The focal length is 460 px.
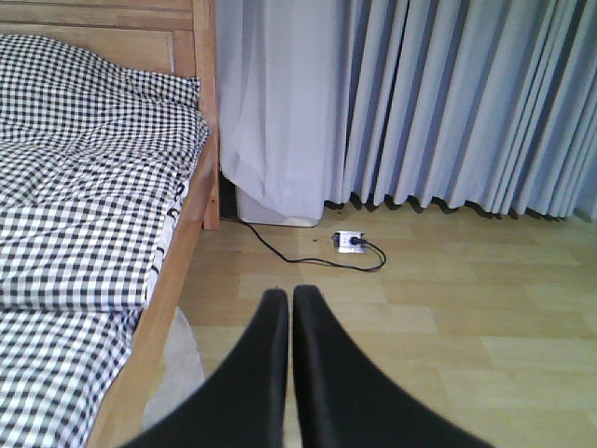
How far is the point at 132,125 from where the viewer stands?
4.262ft

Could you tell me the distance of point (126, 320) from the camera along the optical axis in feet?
2.505

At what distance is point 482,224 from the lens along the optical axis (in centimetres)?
199.1

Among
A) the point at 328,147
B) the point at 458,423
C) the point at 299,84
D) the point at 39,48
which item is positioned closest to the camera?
the point at 458,423

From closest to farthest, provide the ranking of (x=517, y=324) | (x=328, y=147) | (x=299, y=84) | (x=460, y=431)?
(x=460, y=431) → (x=517, y=324) → (x=299, y=84) → (x=328, y=147)

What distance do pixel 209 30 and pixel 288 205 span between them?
0.695 metres

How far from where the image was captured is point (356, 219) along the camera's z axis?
6.443 ft

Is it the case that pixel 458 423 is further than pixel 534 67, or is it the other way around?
pixel 534 67

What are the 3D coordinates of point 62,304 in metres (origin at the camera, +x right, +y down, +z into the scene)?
(-0.349, 0.152, 0.717)

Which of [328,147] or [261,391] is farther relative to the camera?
[328,147]

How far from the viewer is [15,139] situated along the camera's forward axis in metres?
1.116

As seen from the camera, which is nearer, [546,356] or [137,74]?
[546,356]

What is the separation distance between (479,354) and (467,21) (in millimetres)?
1112

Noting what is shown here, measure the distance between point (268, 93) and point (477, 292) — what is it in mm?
986

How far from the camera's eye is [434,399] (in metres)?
1.214

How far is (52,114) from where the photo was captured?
1278mm

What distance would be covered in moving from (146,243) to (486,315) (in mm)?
1147

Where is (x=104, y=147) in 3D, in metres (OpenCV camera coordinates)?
(-0.461, -0.146, 1.157)

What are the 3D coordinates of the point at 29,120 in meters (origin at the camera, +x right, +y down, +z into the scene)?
(-0.699, -0.229, 1.255)

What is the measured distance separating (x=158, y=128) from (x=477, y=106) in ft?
3.999

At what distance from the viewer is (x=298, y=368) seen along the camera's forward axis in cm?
10.5

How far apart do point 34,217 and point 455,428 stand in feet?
2.794

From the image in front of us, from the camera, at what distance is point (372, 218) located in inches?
77.61
